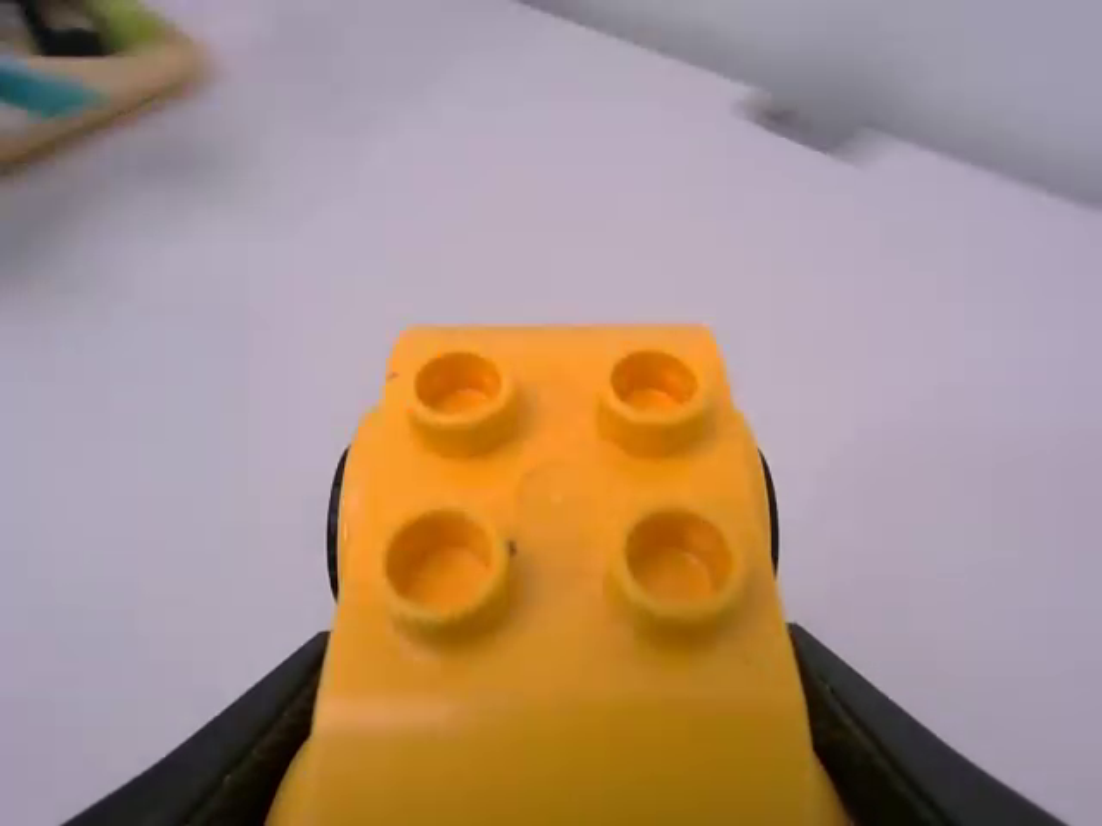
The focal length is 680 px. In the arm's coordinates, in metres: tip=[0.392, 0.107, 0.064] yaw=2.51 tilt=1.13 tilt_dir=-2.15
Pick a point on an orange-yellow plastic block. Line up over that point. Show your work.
Orange-yellow plastic block: at (560, 649)
Where the gripper would land: (558, 668)
Gap right in the picture ≈ 0.003 m
Gap up in the picture ≈ -0.009 m, ignoring height (the point only appears above the landing spot because of the viewpoint)
Picture right, in the arm's axes = (cos(yaw), sin(yaw)) = (cos(2.51), sin(2.51)) = (-0.807, 0.590)
Picture up, in the arm's axes = (-sin(yaw), cos(yaw)) = (-0.590, -0.807)
Move = gap right × picture right + gap up × picture up = 0.003 × (-0.807, 0.590) + (-0.009) × (-0.590, -0.807) = (0.003, 0.009) m
Target = tip + move = (0.392, 0.107) + (0.003, 0.009) = (0.395, 0.116) m
Length of the move = √(0.003² + 0.009²) = 0.009 m
Lined up already (within 0.02 m)? 0.009 < 0.02, so yes
